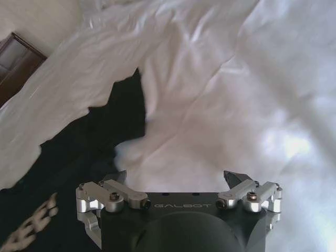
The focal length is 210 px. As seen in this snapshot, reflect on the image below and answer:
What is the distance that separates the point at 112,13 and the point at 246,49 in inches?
31.02

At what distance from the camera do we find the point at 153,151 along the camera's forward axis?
30.0 cm

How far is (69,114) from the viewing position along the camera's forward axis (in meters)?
0.58

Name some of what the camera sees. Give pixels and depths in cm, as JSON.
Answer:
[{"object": "T-shirt", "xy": [79, 152], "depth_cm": 44.4}]

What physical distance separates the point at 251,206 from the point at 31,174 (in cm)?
56.3

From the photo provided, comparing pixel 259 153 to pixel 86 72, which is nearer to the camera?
pixel 259 153

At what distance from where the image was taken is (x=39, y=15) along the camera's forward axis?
276.0cm

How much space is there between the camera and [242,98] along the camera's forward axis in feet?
0.82

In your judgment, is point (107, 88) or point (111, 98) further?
point (107, 88)

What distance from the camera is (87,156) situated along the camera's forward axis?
0.40 meters

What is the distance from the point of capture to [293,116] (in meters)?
0.21

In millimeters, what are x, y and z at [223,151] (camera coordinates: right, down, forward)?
(67, 27, 235)

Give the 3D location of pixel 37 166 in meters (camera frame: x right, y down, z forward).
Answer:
(-0.324, 0.099, 0.518)

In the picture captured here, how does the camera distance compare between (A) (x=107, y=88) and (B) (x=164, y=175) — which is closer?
(B) (x=164, y=175)

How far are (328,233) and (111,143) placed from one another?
1.004ft

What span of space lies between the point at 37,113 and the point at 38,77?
0.50m

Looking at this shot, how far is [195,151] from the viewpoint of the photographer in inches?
10.21

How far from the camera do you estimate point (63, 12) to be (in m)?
2.87
